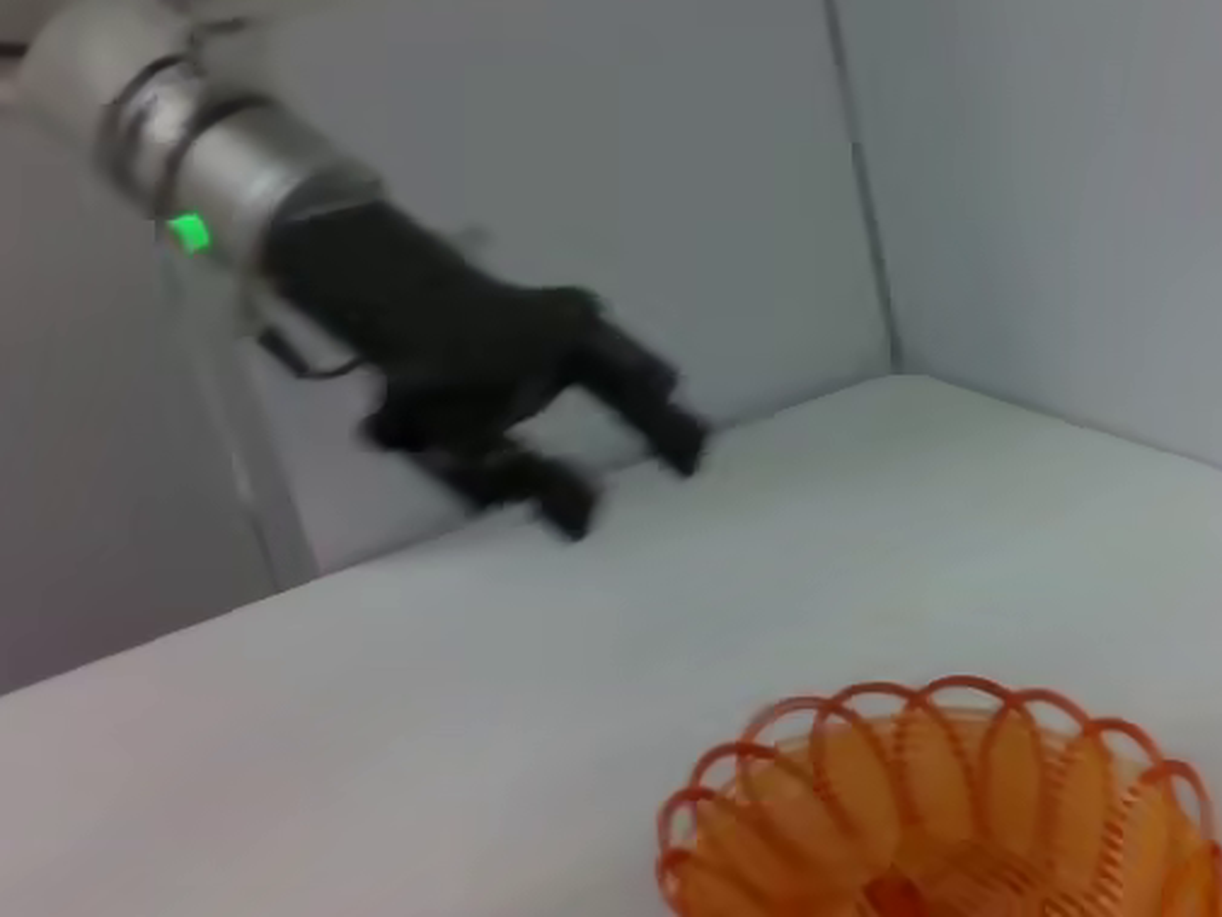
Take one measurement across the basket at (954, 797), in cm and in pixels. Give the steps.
Physical span ≈ 16.7 cm
Opposite edges: (671, 797), (1206, 797)
Apparent span = 1206 - 671 = 535 px
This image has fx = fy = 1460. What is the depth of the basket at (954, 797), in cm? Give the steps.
Distance = focal length × physical span / apparent span = 1460 × 16.7 / 535 = 45.6 cm
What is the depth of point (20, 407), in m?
1.156
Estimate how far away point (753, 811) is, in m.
0.451
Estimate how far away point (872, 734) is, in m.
0.467
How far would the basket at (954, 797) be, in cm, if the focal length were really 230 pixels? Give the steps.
Distance = focal length × physical span / apparent span = 230 × 16.7 / 535 = 7.2 cm
